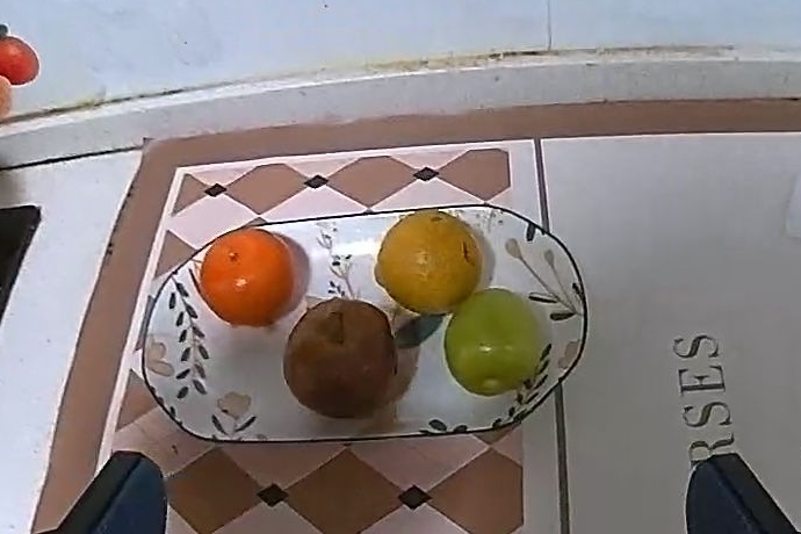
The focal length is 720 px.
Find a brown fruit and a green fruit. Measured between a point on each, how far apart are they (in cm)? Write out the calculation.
Brown fruit: pixel (340, 356), depth ≈ 37.4 cm
Green fruit: pixel (493, 341), depth ≈ 37.6 cm
Difference in the image plane ≈ 8.1 cm
Depth difference = 37.6 - 37.4 = 0.2 cm
Total distance = √(difference in the image plane² + depth difference²) = √(8.1² + 0.2²) = 8.1 cm
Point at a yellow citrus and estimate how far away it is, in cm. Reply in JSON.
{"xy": [428, 259], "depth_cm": 40.4}
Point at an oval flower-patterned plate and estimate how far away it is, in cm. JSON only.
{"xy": [186, 391], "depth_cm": 42.4}
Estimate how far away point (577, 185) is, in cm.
49.8
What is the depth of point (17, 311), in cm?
50.2
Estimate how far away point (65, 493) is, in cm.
40.7
